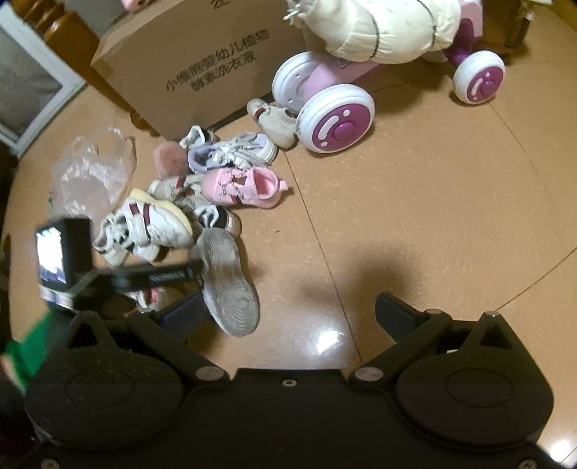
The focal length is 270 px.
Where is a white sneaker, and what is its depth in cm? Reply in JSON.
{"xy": [273, 119], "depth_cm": 45.7}
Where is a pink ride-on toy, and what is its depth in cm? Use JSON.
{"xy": [311, 83], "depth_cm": 38.8}
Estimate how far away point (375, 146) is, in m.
0.460
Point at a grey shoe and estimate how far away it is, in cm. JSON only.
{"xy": [231, 302], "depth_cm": 38.4}
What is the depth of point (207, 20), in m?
0.322
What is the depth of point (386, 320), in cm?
11.6
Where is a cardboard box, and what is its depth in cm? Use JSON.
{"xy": [187, 62], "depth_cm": 38.2}
